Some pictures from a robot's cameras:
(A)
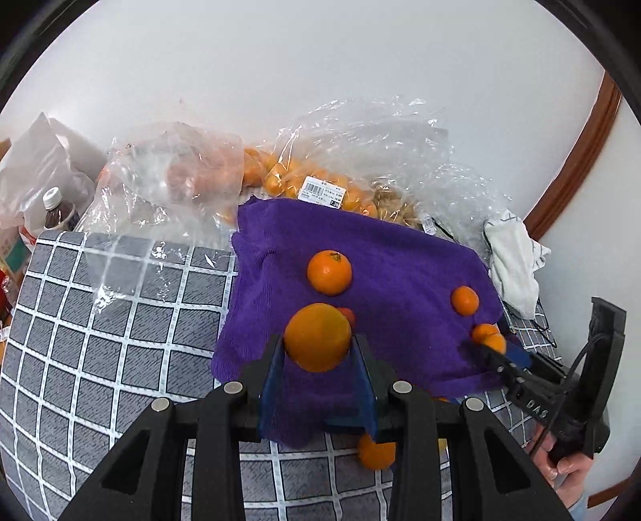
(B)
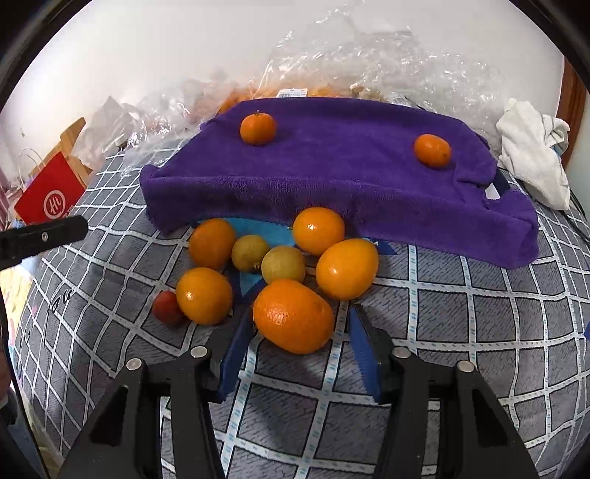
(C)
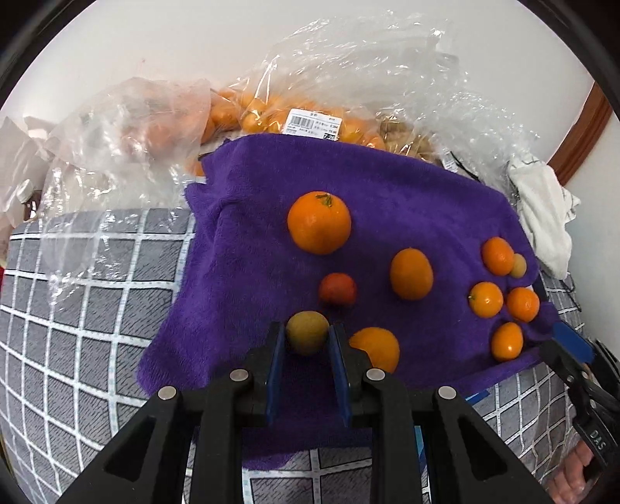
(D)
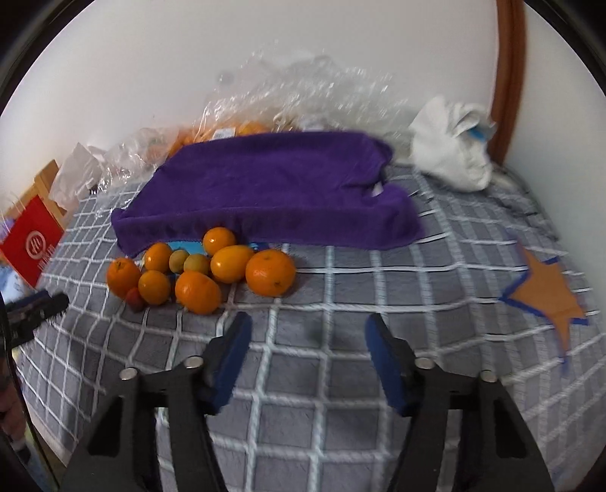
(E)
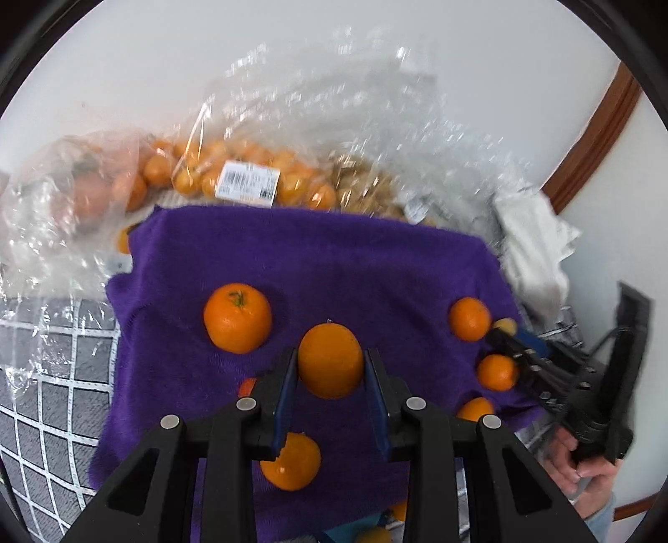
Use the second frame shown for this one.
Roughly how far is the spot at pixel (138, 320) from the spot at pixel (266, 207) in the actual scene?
12.3cm
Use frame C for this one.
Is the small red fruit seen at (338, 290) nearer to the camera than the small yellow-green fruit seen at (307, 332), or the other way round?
the small yellow-green fruit
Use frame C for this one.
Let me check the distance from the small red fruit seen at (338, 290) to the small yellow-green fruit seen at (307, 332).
3.4cm
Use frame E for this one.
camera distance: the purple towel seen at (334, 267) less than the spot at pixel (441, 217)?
yes
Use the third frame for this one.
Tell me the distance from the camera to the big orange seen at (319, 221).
14.4cm
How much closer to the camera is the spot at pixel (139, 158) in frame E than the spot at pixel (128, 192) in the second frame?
5.4cm
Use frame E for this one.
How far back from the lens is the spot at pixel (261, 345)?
16.4cm
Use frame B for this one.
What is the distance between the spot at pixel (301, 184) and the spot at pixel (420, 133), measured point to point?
21.8cm
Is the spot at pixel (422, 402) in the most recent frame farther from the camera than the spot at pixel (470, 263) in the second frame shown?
no
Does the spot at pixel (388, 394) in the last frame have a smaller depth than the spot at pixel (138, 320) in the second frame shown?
yes
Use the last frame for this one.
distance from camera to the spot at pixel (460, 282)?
25.7cm
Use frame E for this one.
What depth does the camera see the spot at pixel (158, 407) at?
10.2cm
